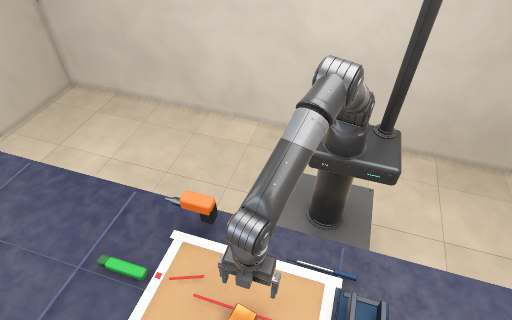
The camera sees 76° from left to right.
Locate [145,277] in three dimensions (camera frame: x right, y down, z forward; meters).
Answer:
(-0.322, 0.342, 0.958)

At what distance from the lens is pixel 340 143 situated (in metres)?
1.196

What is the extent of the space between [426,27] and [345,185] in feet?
2.196

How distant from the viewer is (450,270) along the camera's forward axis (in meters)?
1.787

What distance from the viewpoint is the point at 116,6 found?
2395 mm

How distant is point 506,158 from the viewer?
7.412 feet

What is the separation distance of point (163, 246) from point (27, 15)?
2.521 meters

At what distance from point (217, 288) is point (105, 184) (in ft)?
1.952

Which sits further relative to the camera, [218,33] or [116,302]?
[218,33]

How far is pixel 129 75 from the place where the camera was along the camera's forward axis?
280.8cm

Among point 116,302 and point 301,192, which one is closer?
point 116,302

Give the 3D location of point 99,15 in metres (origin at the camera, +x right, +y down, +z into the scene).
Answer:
(-1.186, -1.095, 2.492)

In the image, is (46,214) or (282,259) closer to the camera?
(282,259)

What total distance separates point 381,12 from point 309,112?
1570mm

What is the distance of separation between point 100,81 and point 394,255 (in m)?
2.747

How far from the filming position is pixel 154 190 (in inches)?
85.45

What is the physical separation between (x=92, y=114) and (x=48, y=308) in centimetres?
218.4

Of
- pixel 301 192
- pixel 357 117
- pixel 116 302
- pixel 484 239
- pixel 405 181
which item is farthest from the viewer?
pixel 405 181

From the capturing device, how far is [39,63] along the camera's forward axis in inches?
107.24

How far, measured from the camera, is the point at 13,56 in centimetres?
250.2

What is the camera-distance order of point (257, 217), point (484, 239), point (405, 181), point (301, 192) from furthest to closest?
1. point (405, 181)
2. point (484, 239)
3. point (301, 192)
4. point (257, 217)

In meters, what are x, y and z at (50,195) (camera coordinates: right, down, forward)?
(-0.733, 0.127, 1.173)

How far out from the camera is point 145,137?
255.3cm
